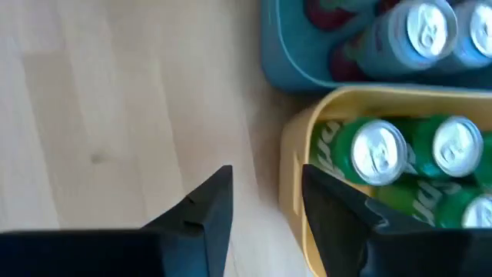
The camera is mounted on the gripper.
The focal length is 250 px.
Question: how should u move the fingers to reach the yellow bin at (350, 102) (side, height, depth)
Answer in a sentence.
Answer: The move is 91 mm to the right, 4 mm up and 141 mm forward.

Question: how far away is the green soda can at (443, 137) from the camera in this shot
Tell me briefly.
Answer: Estimated at 234 mm.

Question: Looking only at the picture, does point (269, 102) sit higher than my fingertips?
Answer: Yes.

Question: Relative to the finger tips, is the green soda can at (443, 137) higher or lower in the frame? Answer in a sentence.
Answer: In the frame, the green soda can at (443, 137) appears higher than the finger tips.

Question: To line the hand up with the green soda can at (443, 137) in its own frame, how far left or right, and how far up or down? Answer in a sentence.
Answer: In the gripper's own frame, pointing the fingers straight at the green soda can at (443, 137) calls for a shift of 176 mm to the right and 26 mm down.

